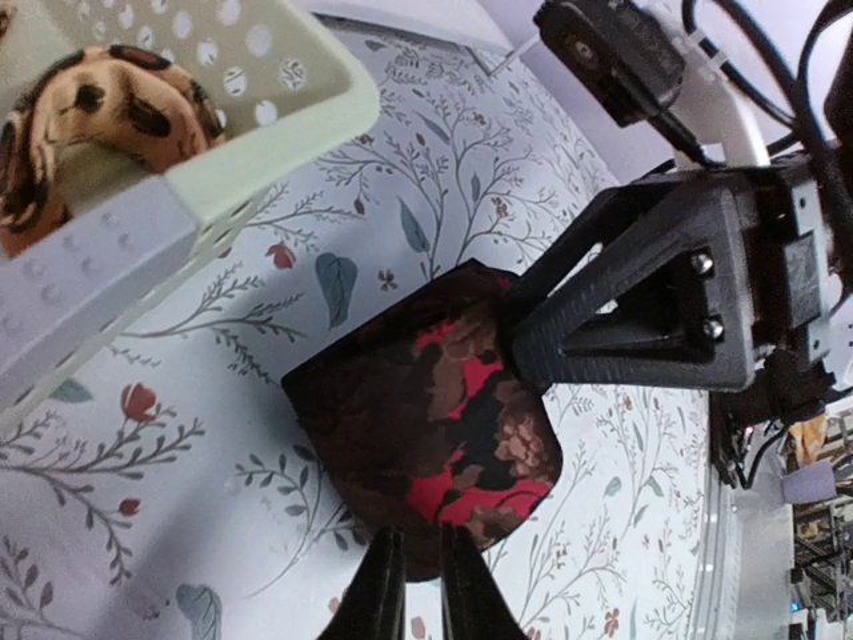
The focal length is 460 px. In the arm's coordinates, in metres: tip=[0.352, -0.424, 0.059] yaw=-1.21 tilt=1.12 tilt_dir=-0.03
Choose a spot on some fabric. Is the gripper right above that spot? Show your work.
Fabric: pixel (428, 434)
Going straight down, the gripper lands at: (317, 544)
Offset right in the picture ≈ 0.008 m
Offset up in the picture ≈ 0.030 m
Picture right, in the arm's axes = (cos(yaw), sin(yaw)) = (cos(-1.21), sin(-1.21)) = (0.353, -0.936)
Picture up, in the arm's axes = (-sin(yaw), cos(yaw)) = (0.936, 0.353)
Move = offset right · picture right + offset up · picture up = 0.008 · (0.353, -0.936) + 0.030 · (0.936, 0.353) = (0.031, 0.003) m
Goal = tip + move = (0.352, -0.424) + (0.031, 0.003) = (0.383, -0.421) m
Length of the move = √(0.031² + 0.003²) = 0.031 m
Lined up (within 0.02 m)? 0.031 ≥ 0.02, so no
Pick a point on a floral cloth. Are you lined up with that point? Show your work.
Floral cloth: pixel (173, 512)
Going straight down, the gripper lands at: (317, 544)
Offset right in the picture ≈ -0.047 m
Offset up in the picture ≈ 0.003 m
Picture right, in the arm's axes = (cos(yaw), sin(yaw)) = (cos(-1.21), sin(-1.21)) = (0.353, -0.936)
Picture up, in the arm's axes = (-sin(yaw), cos(yaw)) = (0.936, 0.353)
Move = offset right · picture right + offset up · picture up = -0.047 · (0.353, -0.936) + 0.003 · (0.936, 0.353) = (-0.014, 0.045) m
Goal = tip + move = (0.352, -0.424) + (-0.014, 0.045) = (0.338, -0.379) m
Length of the move = √((-0.014)² + 0.045²) = 0.047 m
Lined up (within 0.02 m)? 0.047 ≥ 0.02, so no
